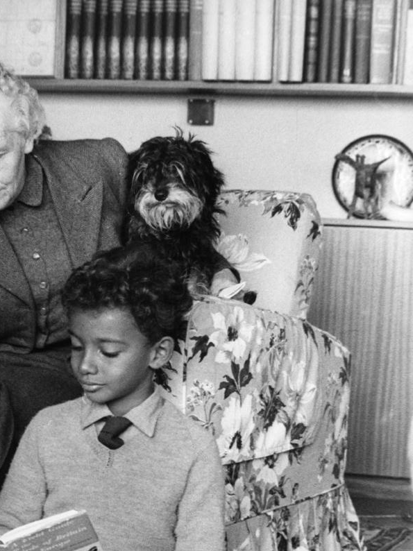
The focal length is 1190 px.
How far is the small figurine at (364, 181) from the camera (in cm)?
362.7
